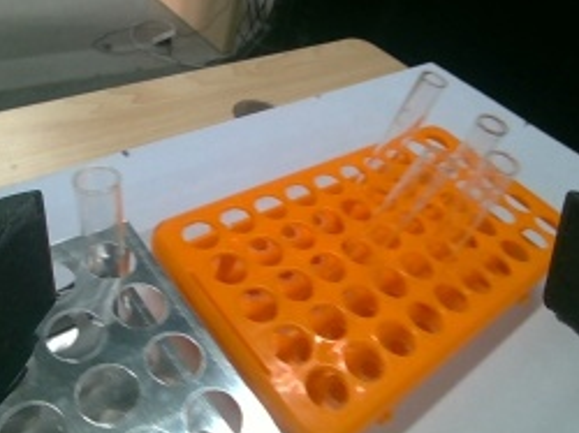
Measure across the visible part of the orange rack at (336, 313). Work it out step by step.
Real size ~ 12.3 cm
Opposite edges: (309, 170), (445, 357)
Size in pixels = sqrt((445 - 309)**2 + (357 - 170)**2) = 231 px
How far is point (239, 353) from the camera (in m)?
0.201
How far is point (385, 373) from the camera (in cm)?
20.7
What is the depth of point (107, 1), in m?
2.076
